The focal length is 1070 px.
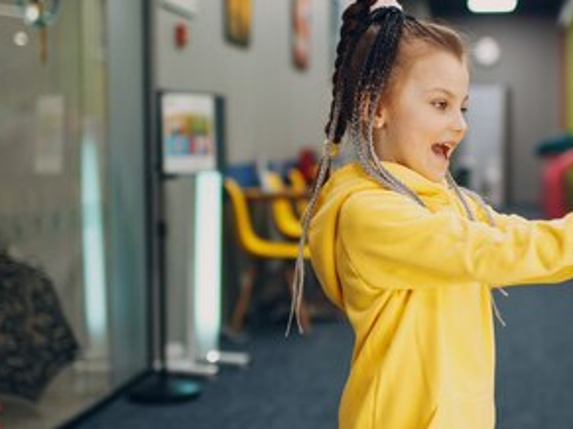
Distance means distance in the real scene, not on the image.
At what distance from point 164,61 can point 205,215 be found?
2.37 feet

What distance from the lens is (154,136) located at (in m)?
4.58

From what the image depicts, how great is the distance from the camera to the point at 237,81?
6216 mm

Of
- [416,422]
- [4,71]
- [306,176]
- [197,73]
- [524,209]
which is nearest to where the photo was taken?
[416,422]

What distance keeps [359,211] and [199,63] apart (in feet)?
13.5

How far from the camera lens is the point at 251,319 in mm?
6095

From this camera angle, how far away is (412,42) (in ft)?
4.70

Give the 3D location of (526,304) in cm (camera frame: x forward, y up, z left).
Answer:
(692, -59, -158)

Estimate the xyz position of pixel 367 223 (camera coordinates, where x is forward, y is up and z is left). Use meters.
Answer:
(1.38, -0.01, -0.10)

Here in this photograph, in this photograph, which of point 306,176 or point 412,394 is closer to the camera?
point 412,394

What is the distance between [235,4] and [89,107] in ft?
6.85

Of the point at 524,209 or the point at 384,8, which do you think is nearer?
the point at 384,8

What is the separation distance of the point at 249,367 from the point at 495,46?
40.2 ft

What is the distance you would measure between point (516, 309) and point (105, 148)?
3.28m

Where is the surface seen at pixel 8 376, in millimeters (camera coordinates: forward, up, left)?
(3611, -532, 902)

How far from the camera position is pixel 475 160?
52.6ft

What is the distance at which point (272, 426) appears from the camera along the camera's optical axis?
149 inches

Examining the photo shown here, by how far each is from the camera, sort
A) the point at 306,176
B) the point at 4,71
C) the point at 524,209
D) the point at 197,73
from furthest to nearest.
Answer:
the point at 524,209
the point at 306,176
the point at 197,73
the point at 4,71

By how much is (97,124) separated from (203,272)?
81 centimetres

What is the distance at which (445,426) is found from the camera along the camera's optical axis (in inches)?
54.6

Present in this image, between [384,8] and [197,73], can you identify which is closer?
[384,8]

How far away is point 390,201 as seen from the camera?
54.9 inches

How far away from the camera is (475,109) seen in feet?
52.1
